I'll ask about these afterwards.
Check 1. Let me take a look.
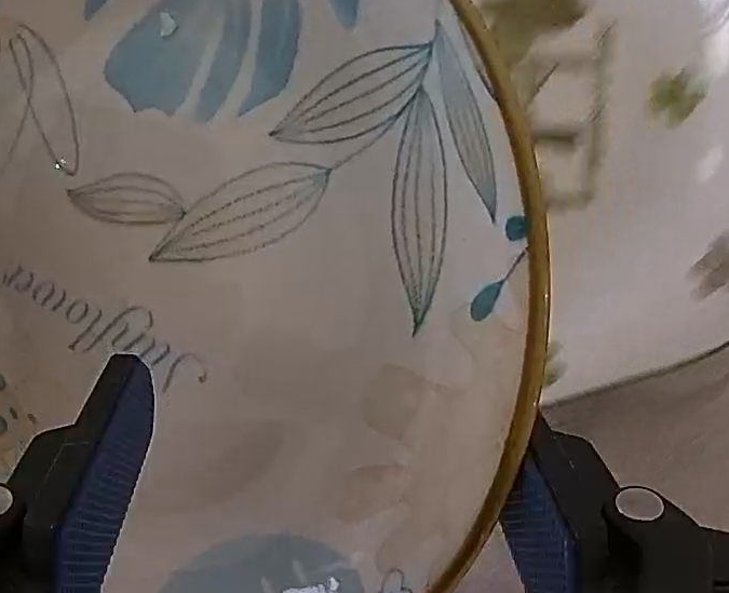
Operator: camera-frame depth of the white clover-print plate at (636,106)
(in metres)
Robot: 0.194m
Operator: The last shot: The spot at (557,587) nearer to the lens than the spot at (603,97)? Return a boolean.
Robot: true
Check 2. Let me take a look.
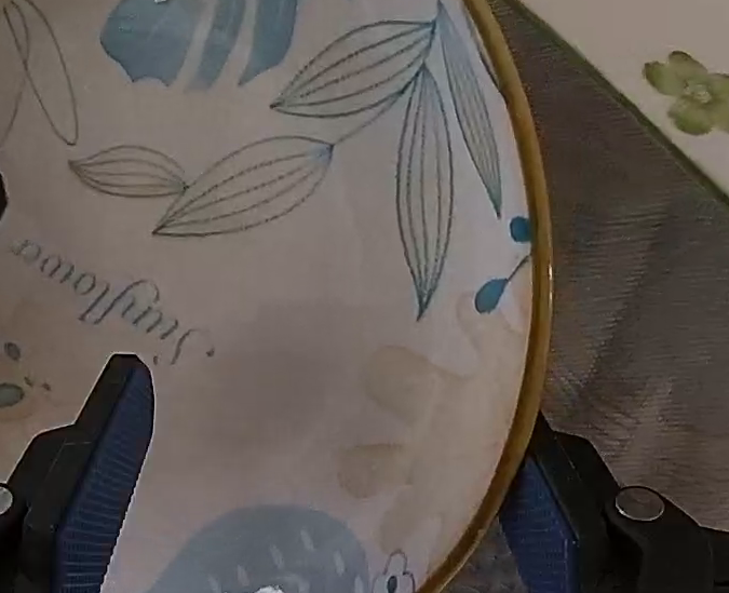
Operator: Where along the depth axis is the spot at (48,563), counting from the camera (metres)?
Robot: 0.071m
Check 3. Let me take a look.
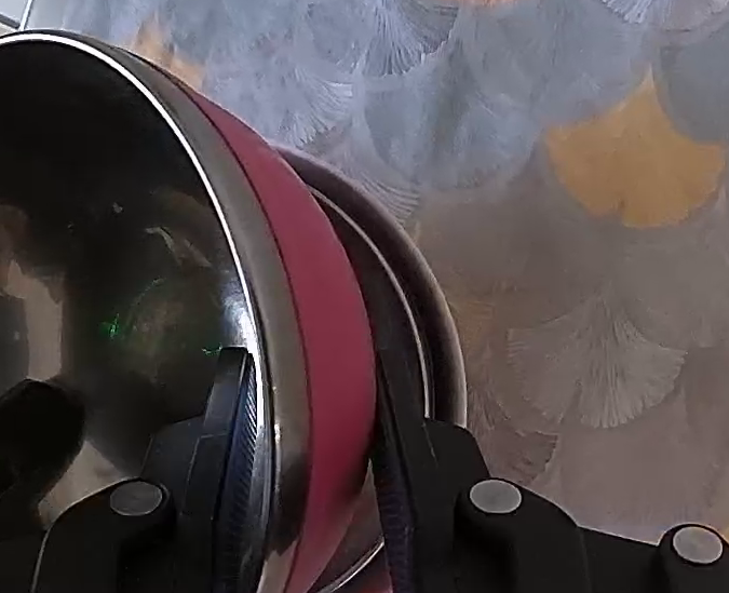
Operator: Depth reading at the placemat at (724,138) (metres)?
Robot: 0.195m
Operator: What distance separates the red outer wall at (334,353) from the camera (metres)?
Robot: 0.097m
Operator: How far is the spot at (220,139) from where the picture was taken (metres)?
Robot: 0.095m
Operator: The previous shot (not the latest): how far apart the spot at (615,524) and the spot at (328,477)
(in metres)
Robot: 0.068m
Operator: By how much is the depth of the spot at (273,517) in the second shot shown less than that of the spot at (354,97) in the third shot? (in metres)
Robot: 0.098m
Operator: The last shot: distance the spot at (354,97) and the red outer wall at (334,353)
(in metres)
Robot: 0.159m
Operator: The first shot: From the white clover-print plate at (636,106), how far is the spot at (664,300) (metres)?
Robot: 0.062m
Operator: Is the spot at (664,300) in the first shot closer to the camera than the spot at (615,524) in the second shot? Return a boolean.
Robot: false
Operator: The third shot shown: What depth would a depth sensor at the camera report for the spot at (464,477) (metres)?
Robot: 0.089m
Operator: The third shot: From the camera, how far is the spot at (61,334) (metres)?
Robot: 0.159m
